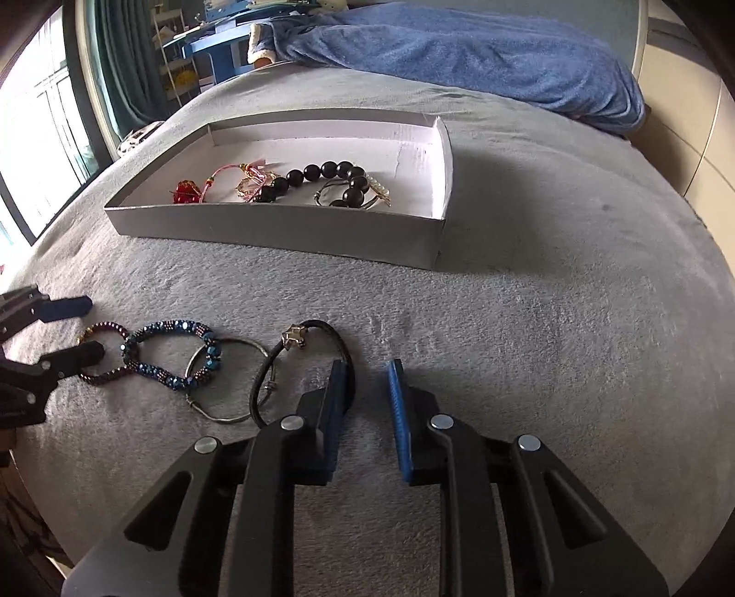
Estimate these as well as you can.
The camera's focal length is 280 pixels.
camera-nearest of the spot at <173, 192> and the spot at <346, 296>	The spot at <346, 296>.
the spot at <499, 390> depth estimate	11.7 centimetres.
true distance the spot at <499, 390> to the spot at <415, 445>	6.8 centimetres.
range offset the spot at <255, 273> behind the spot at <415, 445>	9.1 centimetres.
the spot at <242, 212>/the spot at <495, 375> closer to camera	The spot at <495, 375>.
